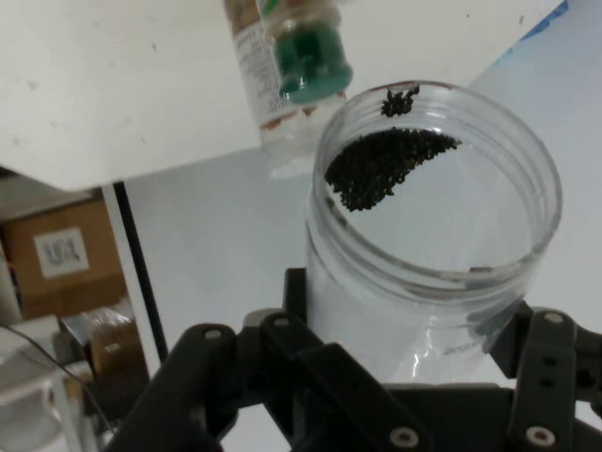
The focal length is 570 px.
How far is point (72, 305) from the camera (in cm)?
128.5
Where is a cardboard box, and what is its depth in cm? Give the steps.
Location: (56, 254)
Opposite edges: (52, 212), (77, 311)
Apparent span = √((77 − 52)² + (311 − 212)²) = 102 px
Physical span ≈ 22.9 cm
Distance from the camera = focal length × physical span ÷ apparent span = 570 × 22.9 ÷ 102 = 128.0 cm
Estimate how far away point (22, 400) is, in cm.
235.7
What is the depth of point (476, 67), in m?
0.722
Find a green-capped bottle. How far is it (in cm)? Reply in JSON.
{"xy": [301, 66], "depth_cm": 25.8}
